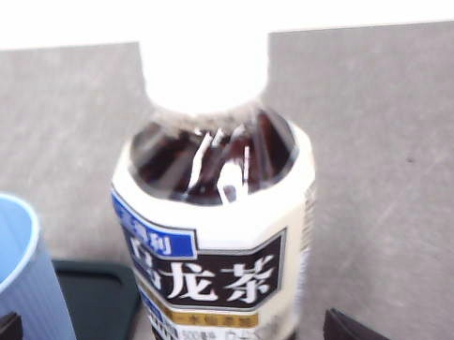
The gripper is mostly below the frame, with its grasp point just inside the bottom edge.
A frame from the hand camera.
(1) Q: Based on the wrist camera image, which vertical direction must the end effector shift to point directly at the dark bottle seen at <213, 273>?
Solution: up
